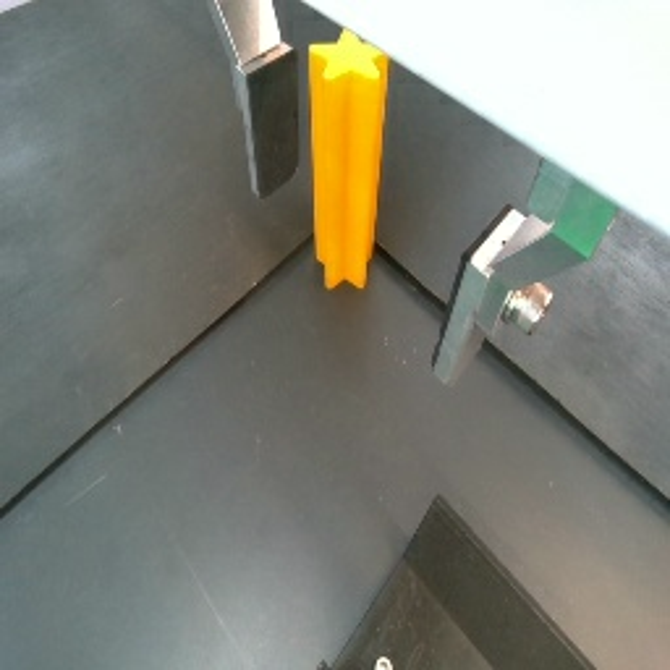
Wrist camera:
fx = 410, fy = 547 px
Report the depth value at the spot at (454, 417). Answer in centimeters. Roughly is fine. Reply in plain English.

It's 32 cm away.

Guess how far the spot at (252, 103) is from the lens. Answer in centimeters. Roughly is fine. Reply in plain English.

I'd say 14 cm.

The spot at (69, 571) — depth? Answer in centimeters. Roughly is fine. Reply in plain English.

Close to 27 cm.

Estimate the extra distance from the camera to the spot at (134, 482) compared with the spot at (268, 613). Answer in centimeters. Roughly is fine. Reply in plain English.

Around 4 cm, I think.

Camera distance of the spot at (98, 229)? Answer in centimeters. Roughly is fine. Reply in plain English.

I'd say 30 cm.

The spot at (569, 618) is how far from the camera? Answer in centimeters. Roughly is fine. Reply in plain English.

It's roughly 25 cm from the lens.

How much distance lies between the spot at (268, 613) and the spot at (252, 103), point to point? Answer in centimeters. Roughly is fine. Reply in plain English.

That's roughly 22 cm.

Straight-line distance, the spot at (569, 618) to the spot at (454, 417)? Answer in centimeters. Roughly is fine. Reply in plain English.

Looks like 12 cm.

